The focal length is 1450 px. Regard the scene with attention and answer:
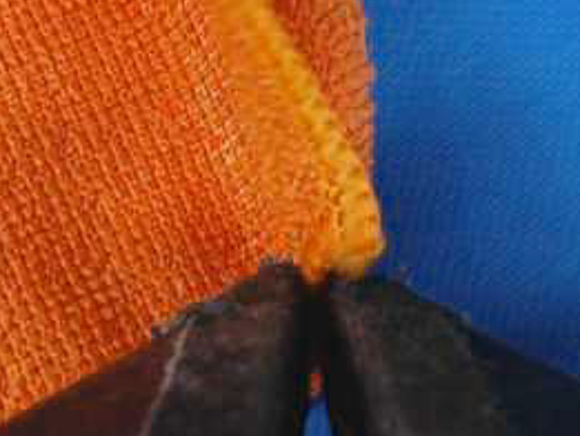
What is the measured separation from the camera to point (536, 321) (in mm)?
175

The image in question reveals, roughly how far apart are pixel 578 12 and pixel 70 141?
0.066 meters

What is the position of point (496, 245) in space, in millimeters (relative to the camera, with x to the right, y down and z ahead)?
(25, 3, 177)

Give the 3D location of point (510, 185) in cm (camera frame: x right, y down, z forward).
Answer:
(2.7, -0.4, 17.8)

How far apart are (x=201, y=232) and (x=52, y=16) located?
32mm

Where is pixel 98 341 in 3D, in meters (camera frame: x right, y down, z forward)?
(-0.023, 0.015, 0.175)

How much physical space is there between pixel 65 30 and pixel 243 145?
27mm

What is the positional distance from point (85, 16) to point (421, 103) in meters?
0.043

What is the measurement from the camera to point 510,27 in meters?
0.183

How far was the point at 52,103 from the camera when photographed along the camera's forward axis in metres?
0.177

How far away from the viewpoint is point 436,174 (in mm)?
179

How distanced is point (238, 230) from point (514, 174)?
0.114ft

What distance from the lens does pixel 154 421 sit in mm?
100

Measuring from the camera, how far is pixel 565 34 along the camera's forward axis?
0.598 feet

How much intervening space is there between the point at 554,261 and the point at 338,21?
0.128ft

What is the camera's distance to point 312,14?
0.574 ft

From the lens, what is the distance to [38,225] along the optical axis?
0.575 ft

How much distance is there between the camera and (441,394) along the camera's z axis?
0.348 feet
